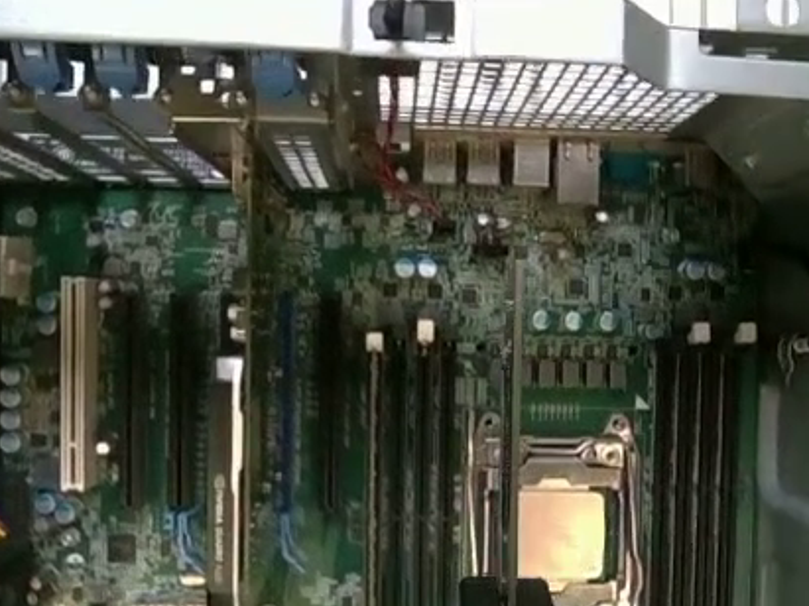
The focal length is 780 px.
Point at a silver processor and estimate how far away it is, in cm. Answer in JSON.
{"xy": [563, 530], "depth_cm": 32.9}
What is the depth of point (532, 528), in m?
0.328
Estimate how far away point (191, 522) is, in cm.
32.4
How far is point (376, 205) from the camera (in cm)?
32.7
